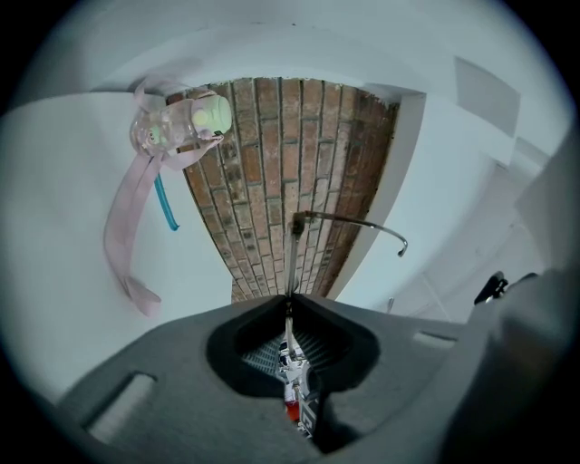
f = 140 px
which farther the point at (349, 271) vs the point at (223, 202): point at (349, 271)
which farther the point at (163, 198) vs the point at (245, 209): point at (245, 209)
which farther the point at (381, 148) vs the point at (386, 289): point at (386, 289)
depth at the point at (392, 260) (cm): 79
